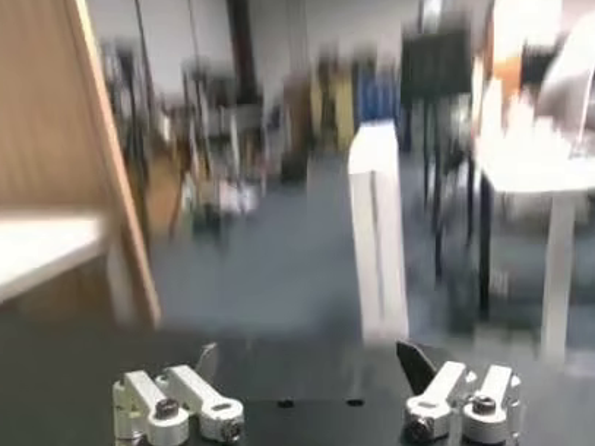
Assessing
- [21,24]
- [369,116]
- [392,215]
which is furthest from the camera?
[369,116]

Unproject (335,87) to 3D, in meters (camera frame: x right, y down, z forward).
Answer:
(0.495, -1.778, 6.400)

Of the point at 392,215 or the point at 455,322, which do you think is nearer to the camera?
the point at 392,215

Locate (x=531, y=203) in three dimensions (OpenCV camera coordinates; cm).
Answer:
(164.7, -13.2, 342.5)

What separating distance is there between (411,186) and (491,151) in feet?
10.054

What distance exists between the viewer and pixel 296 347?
53.1cm

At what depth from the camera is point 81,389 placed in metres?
0.490

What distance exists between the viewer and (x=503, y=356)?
1.558ft

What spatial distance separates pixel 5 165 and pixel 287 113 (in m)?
5.184

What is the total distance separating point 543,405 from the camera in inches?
15.73

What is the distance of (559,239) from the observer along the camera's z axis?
1.291 metres

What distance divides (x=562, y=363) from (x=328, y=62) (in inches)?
249.06

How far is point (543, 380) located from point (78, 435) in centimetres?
42.3

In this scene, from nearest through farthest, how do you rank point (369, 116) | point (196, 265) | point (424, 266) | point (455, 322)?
point (455, 322) < point (424, 266) < point (196, 265) < point (369, 116)

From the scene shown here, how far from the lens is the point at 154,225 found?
13.388ft

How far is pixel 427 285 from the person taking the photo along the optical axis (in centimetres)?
250.1

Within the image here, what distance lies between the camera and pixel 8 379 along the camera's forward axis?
1.714 feet

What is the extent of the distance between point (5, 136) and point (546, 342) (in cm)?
182.2

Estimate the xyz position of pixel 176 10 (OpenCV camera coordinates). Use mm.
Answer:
(-1505, -2619, 6001)

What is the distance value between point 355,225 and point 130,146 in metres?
2.514

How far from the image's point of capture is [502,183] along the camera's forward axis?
1.168 meters

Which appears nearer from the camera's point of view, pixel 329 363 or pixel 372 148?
pixel 329 363

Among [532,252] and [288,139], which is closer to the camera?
[532,252]
